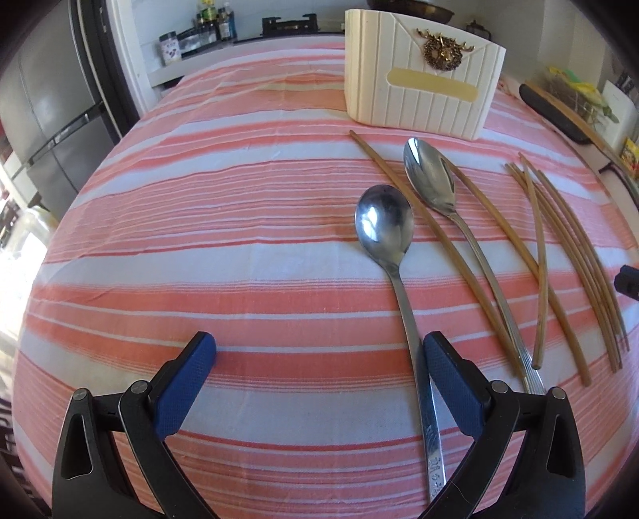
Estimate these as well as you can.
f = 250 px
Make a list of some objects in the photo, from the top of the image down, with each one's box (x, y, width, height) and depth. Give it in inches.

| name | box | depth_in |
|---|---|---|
| metal spoon | [404, 138, 142, 256] | 6.1 |
| metal spoon | [355, 185, 90, 316] | 5.0 |

